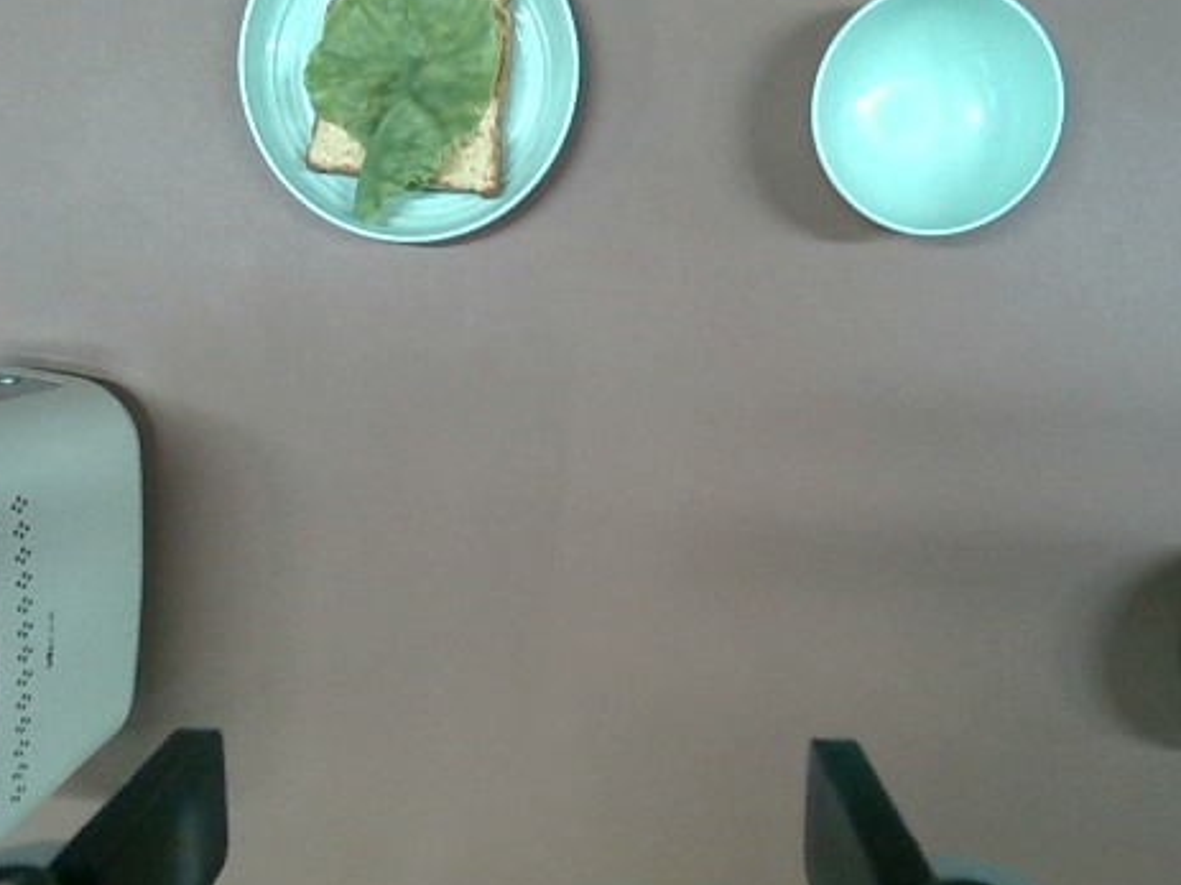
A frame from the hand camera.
> Let me know the depth of the bowl near (937, 108).
a: 57.5 centimetres
b: 125.9 centimetres
c: 12.0 centimetres
d: 26.3 centimetres
a
> Would you mind estimating how wide the bowl near (937, 108) is?
a: 8.3 centimetres
b: 13.3 centimetres
b
